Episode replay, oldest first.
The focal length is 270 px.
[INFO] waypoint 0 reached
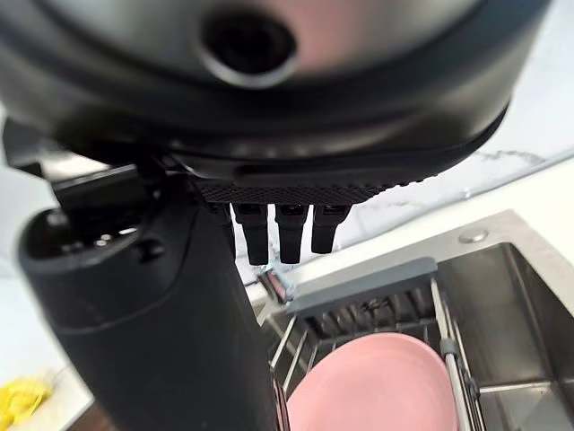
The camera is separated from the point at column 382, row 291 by 33.4 cm.
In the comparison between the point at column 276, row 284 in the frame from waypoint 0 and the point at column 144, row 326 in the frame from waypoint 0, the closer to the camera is the point at column 144, row 326 in the frame from waypoint 0.
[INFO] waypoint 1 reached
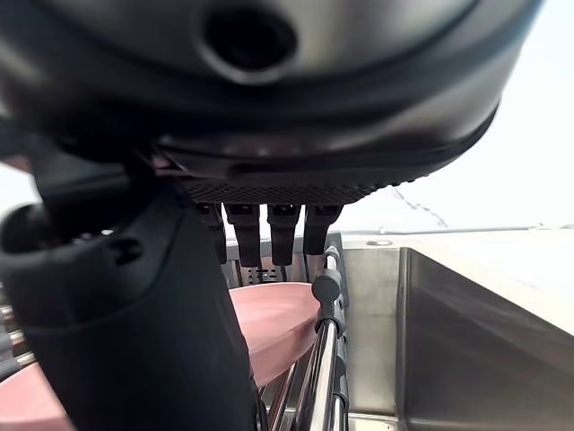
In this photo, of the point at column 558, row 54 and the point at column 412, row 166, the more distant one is the point at column 558, row 54.
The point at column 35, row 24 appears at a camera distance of 3.7 cm.
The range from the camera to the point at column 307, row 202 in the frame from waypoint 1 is 8.2 cm.
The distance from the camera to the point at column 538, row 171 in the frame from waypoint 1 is 39.6 cm.
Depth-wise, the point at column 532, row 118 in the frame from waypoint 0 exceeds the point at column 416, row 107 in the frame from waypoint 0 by 31.6 cm.
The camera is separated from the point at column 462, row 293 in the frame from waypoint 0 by 28.6 cm.
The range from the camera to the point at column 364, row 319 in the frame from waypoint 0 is 37.2 cm.
